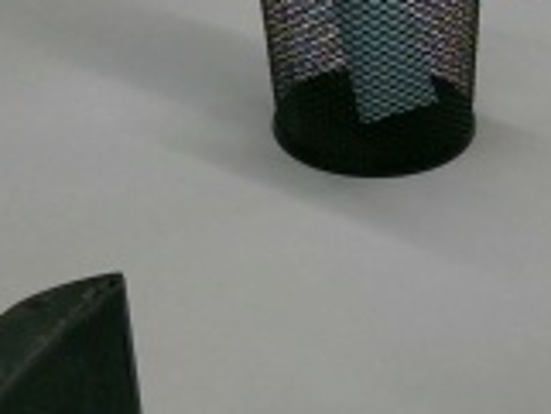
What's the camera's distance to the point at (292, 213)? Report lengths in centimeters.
Roughly 26.5 cm from the viewpoint.
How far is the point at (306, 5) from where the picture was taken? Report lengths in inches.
Its depth is about 10.0 in.
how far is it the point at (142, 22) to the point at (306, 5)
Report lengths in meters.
Approximately 0.189 m.
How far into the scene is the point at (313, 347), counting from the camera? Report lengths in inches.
The point at (313, 347) sits about 8.3 in away.
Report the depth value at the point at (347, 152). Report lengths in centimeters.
About 27.9 cm from the camera.
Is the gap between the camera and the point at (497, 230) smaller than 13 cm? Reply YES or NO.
NO
